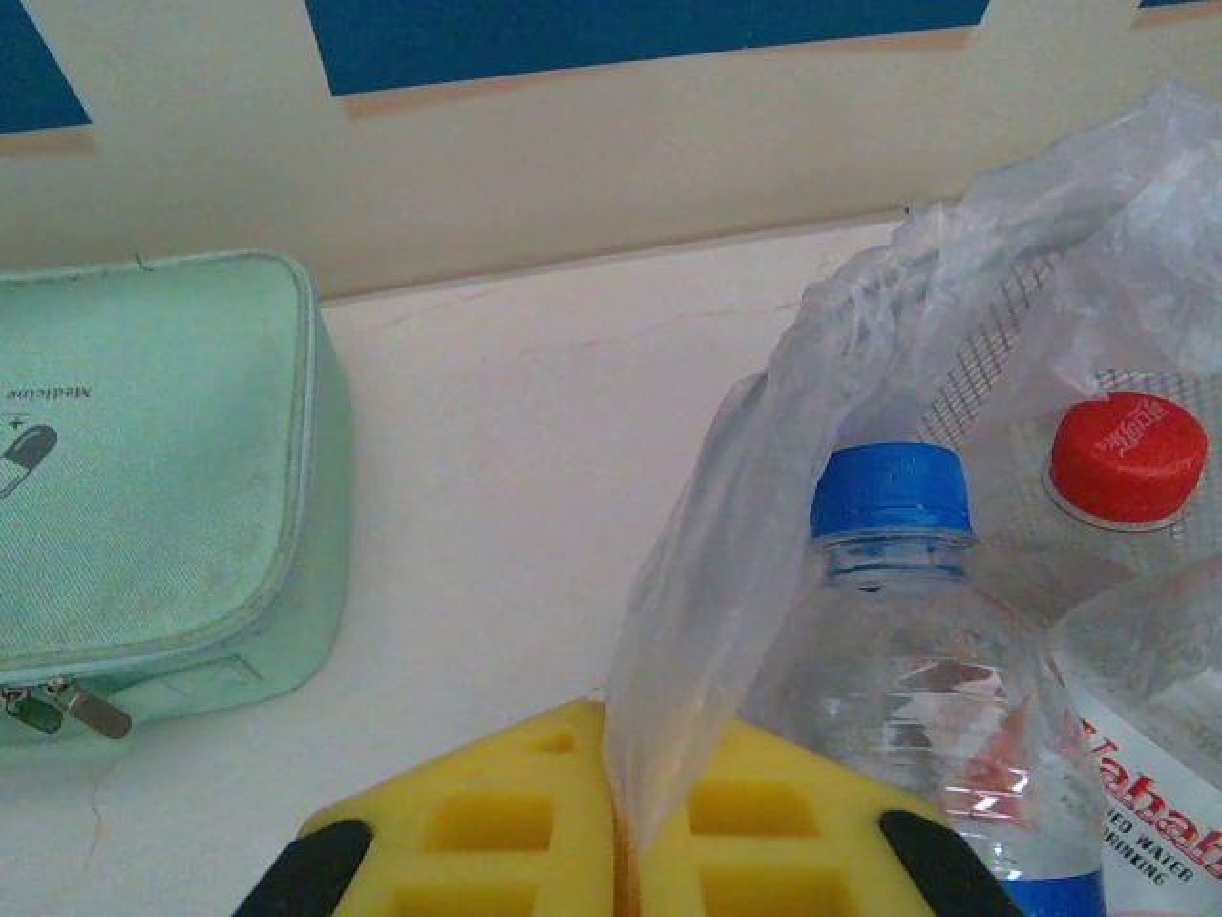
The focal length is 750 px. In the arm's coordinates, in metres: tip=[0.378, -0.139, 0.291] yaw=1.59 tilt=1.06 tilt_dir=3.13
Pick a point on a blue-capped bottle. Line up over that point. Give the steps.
Blue-capped bottle: pixel (902, 673)
Going straight down, the gripper lands at: (624, 736)
Gap right in the picture ≈ 0.051 m
Gap up in the picture ≈ 0.019 m
Picture right, in the arm's axes = (cos(yaw), sin(yaw)) = (cos(1.59), sin(1.59)) = (-0.019, 1.000)
Picture up, in the arm's axes = (-sin(yaw), cos(yaw)) = (-1.000, -0.019)
Move = gap right × picture right + gap up × picture up = 0.051 × (-0.019, 1.000) + 0.019 × (-1.000, -0.019) = (-0.020, 0.051) m
Target = tip + move = (0.378, -0.139) + (-0.020, 0.051) = (0.358, -0.088) m
Length of the move = √((-0.020)² + 0.051²) = 0.055 m
Lined up before the move (within 0.02 m)? 0.055 ≥ 0.02, so no
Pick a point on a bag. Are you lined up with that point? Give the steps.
Bag: pixel (898, 344)
Going straight down, the gripper lands at: (624, 736)
Gap right in the picture ≈ 0.049 m
Gap up in the picture ≈ 0.067 m
Picture right, in the arm's axes = (cos(yaw), sin(yaw)) = (cos(1.59), sin(1.59)) = (-0.019, 1.000)
Picture up, in the arm's axes = (-sin(yaw), cos(yaw)) = (-1.000, -0.019)
Move = gap right × picture right + gap up × picture up = 0.049 × (-0.019, 1.000) + 0.067 × (-1.000, -0.019) = (-0.068, 0.048) m
Target = tip + move = (0.378, -0.139) + (-0.068, 0.048) = (0.310, -0.091) m
Length of the move = √((-0.068)² + 0.048²) = 0.083 m
Lined up (within 0.02 m)? 0.083 ≥ 0.02, so no
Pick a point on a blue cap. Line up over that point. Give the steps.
Blue cap: pixel (888, 486)
Going straight down, the gripper lands at: (624, 736)
Gap right in the picture ≈ 0.052 m
Gap up in the picture ≈ 0.053 m
Picture right, in the arm's axes = (cos(yaw), sin(yaw)) = (cos(1.59), sin(1.59)) = (-0.019, 1.000)
Picture up, in the arm's axes = (-sin(yaw), cos(yaw)) = (-1.000, -0.019)
Move = gap right × picture right + gap up × picture up = 0.052 × (-0.019, 1.000) + 0.053 × (-1.000, -0.019) = (-0.054, 0.051) m
Target = tip + move = (0.378, -0.139) + (-0.054, 0.051) = (0.324, -0.088) m
Length of the move = √((-0.054)² + 0.051²) = 0.074 m
Lined up before the move (within 0.02 m)? 0.074 ≥ 0.02, so no
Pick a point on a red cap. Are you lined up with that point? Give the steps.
Red cap: pixel (1127, 449)
Going straight down, the gripper lands at: (624, 736)
Gap right in the picture ≈ 0.113 m
Gap up in the picture ≈ 0.070 m
Picture right, in the arm's axes = (cos(yaw), sin(yaw)) = (cos(1.59), sin(1.59)) = (-0.019, 1.000)
Picture up, in the arm's axes = (-sin(yaw), cos(yaw)) = (-1.000, -0.019)
Move = gap right × picture right + gap up × picture up = 0.113 × (-0.019, 1.000) + 0.070 × (-1.000, -0.019) = (-0.072, 0.112) m
Target = tip + move = (0.378, -0.139) + (-0.072, 0.112) = (0.306, -0.027) m
Length of the move = √((-0.072)² + 0.112²) = 0.133 m
Lined up (within 0.02 m)? 0.133 ≥ 0.02, so no
